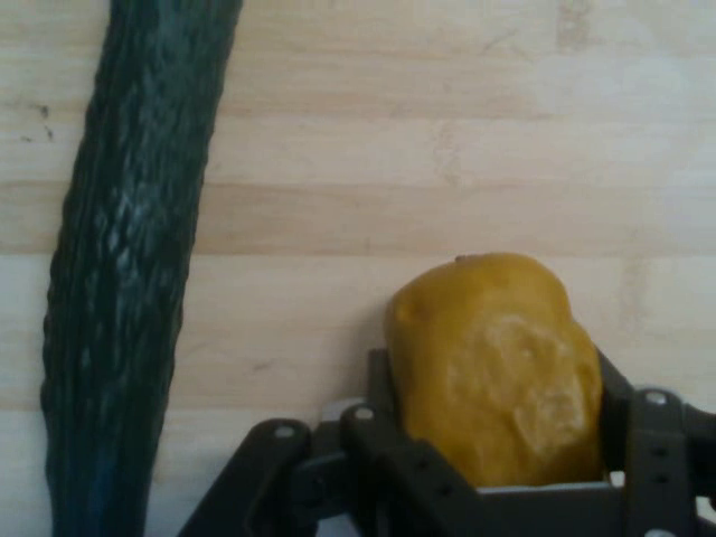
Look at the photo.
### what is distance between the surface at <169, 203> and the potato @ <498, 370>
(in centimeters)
roughly 9.2 centimeters

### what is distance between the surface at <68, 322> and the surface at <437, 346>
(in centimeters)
roughly 9.2 centimeters

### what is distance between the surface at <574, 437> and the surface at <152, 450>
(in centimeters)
roughly 10.5 centimeters

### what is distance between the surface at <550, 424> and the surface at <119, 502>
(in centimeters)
roughly 10.7 centimeters

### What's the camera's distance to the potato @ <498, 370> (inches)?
roughly 5.7 inches

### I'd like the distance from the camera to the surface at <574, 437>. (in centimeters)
roughly 14.0 centimeters

